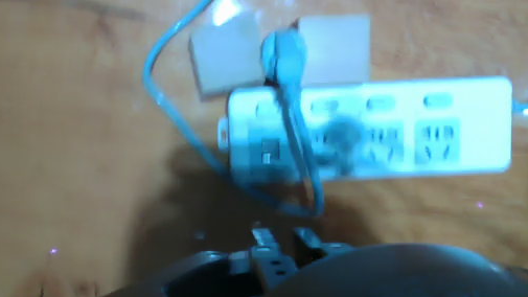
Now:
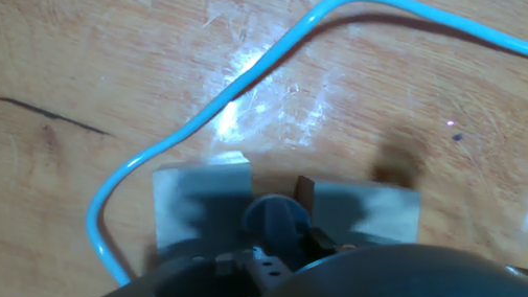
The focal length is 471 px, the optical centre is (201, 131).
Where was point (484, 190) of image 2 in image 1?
[419, 17]
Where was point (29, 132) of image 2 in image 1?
[88, 23]
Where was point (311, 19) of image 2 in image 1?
out of view
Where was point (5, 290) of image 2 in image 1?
[91, 140]
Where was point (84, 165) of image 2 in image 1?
[132, 42]
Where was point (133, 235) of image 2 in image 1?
[175, 88]
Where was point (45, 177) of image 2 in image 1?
[105, 55]
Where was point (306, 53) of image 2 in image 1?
out of view
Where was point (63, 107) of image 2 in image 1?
[110, 1]
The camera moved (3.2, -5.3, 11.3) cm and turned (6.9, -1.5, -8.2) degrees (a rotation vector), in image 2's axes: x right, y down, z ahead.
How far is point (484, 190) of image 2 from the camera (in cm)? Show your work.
Match in image 1: (419, 17)
Lens distortion: small
With the camera's turn undone = (419, 17) rotated by (-6.9, 1.5, 8.2) degrees = (440, 107)
Disparity in y = 107 - 190 = -83 px
Pixels from centre = 107 - 131 = -24 px
Depth = (focal length * move down - pixels from centre * move ahead) / disparity = (471 * (-5.3) - (-24) * 11.3) / (-83) = (-2496.3 - (-271.2)) / (-83) = -2225.1 / (-83) = 26.8 cm
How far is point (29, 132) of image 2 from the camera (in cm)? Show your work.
Match in image 1: (88, 23)
Lens distortion: small
With the camera's turn undone = (88, 23) rotated by (-6.9, 1.5, 8.2) degrees = (115, 68)
Disparity in x = 115 - 29 = 86 px
Pixels from centre = 115 - 201 = -86 px
Depth = (focal length * move right - pixels from centre * move ahead) / disparity = (471 * 3.2 - (-86) * 11.3) / 86 = (1507.2 - (-971.8)) / 86 = 2479 / 86 = 28.8 cm
